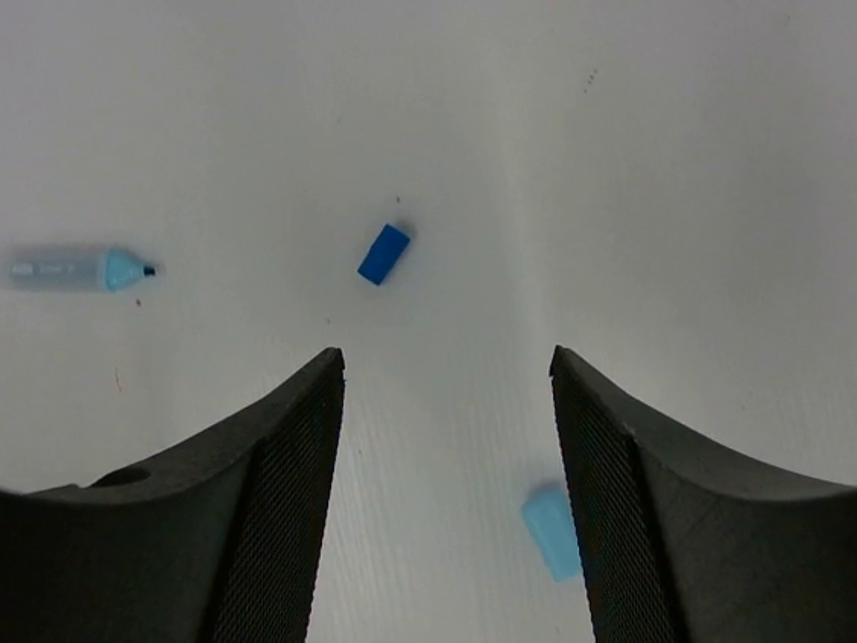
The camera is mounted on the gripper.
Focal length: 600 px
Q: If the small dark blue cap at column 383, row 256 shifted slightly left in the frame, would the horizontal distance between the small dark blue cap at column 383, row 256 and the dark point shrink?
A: yes
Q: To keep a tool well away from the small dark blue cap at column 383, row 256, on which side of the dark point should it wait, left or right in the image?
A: left
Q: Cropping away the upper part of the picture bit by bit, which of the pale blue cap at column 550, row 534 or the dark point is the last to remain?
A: the pale blue cap
